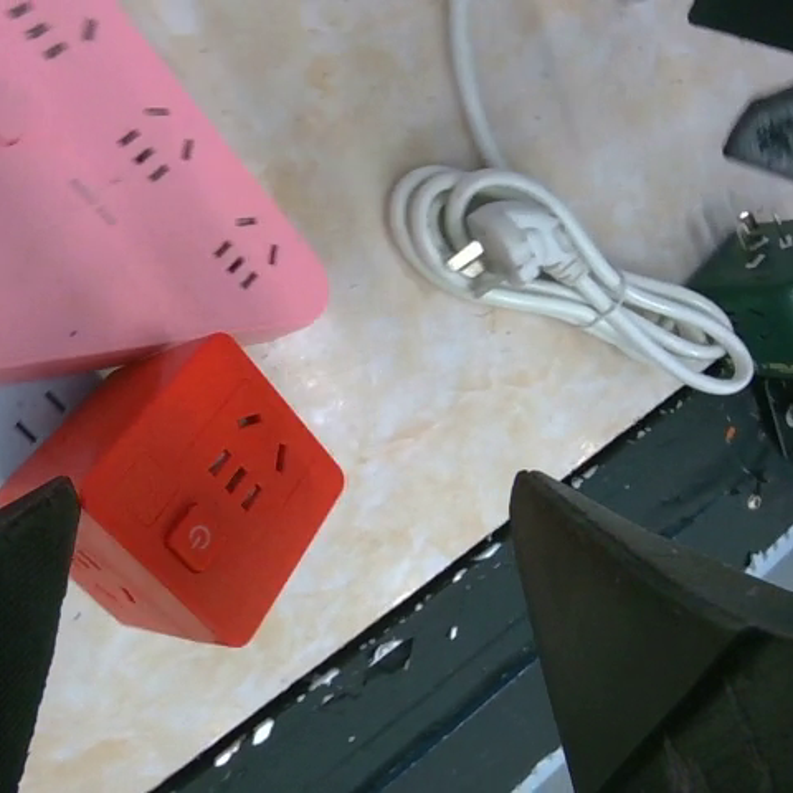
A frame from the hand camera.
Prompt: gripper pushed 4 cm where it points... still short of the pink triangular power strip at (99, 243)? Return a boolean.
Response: True

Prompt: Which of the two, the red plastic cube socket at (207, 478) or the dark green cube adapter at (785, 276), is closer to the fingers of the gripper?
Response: The red plastic cube socket

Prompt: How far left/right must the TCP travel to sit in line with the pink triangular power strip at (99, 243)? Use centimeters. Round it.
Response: 5 cm left

